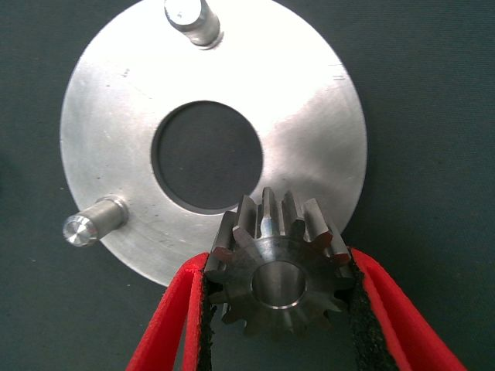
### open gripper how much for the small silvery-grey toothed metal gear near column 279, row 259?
38 mm

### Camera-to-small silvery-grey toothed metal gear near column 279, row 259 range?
79 mm

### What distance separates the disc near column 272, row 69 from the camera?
117 mm

